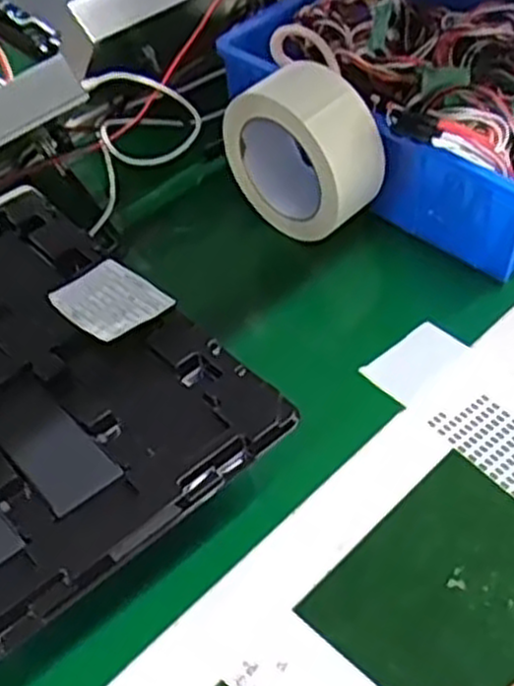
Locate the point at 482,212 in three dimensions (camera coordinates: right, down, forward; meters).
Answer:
(0.153, -0.086, 0.534)

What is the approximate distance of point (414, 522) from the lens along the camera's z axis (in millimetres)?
431

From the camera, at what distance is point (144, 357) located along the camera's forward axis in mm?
450

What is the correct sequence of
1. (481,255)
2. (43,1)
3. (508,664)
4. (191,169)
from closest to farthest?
1. (508,664)
2. (481,255)
3. (191,169)
4. (43,1)

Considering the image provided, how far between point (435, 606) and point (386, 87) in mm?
390

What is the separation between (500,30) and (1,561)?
49.2 cm

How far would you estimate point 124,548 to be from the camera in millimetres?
368

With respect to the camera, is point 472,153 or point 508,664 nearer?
point 508,664

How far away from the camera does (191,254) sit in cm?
71.3

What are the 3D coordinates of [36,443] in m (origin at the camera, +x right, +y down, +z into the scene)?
(-0.115, 0.054, 0.414)

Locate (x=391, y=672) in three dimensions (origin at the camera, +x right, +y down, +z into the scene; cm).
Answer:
(6.9, 16.8, 38.2)

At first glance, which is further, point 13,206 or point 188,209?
point 188,209

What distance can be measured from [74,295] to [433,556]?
0.848ft

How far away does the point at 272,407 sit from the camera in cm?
41.2

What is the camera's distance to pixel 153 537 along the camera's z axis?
1.229 feet

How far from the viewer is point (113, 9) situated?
617mm

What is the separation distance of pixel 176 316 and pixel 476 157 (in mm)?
217

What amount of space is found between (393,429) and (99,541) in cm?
20.0

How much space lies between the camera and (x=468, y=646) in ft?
1.27

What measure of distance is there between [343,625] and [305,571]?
38 mm

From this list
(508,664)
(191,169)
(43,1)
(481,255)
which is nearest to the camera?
(508,664)

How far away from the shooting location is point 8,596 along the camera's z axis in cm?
35.2
